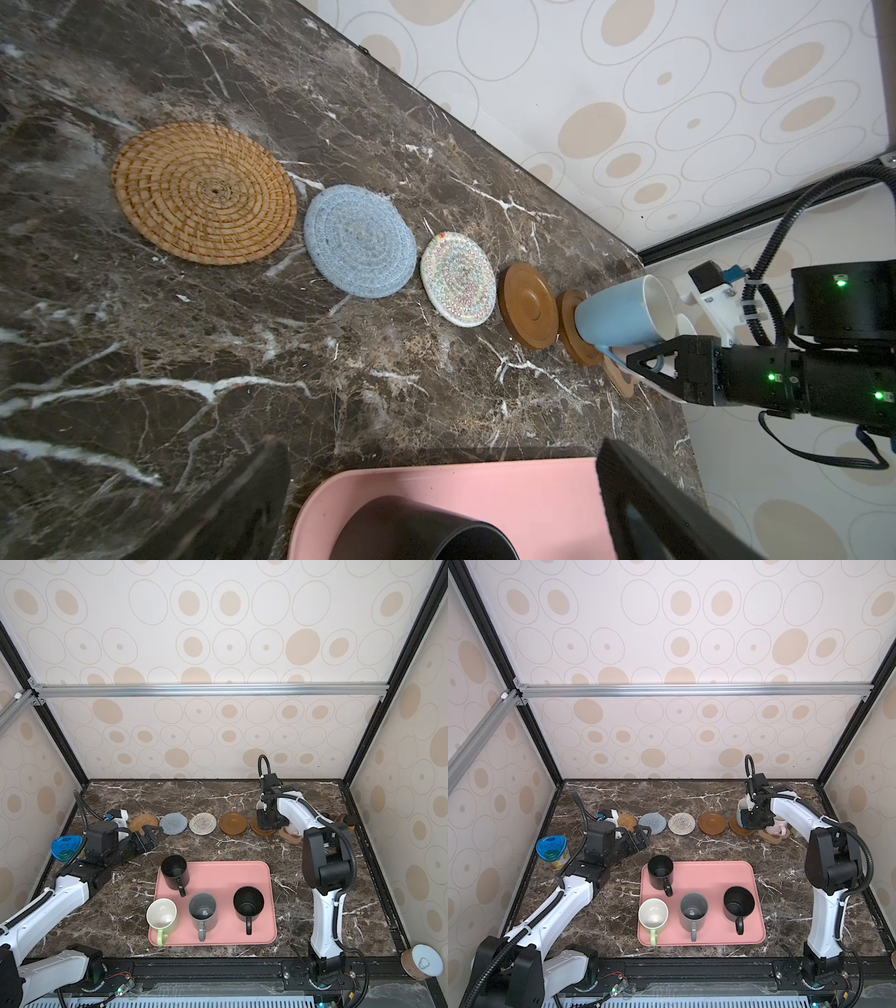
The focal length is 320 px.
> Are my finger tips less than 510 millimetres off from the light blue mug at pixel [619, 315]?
yes
